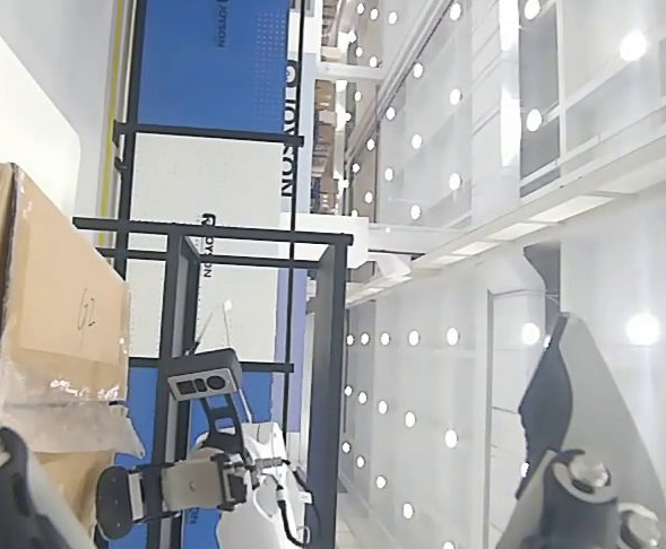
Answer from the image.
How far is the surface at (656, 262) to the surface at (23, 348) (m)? 5.41 metres
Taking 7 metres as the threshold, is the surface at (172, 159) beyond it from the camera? No
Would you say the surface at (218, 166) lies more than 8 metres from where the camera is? No
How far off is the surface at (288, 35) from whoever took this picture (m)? 3.50 metres
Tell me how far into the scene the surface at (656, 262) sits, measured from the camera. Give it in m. 4.80 metres
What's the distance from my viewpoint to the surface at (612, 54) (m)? 4.86 metres
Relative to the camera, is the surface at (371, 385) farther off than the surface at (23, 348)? Yes
